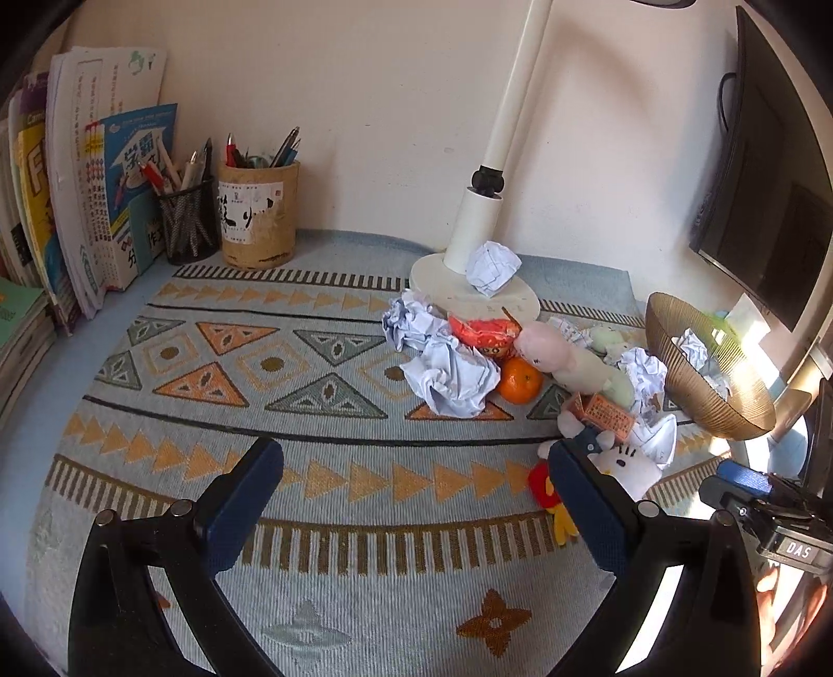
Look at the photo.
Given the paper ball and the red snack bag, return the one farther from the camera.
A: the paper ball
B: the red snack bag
A
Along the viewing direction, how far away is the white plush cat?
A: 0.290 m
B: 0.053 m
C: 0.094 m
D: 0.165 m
D
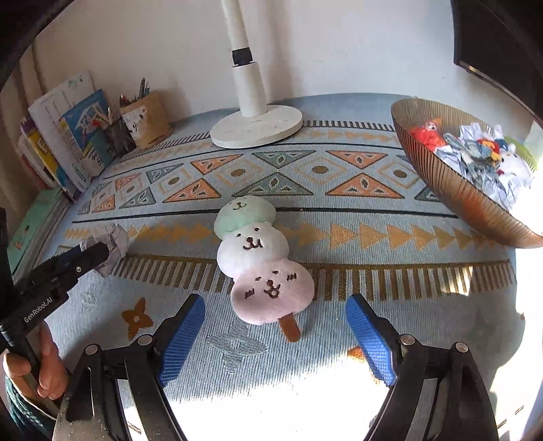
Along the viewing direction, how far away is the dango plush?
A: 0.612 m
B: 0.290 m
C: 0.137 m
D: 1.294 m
C
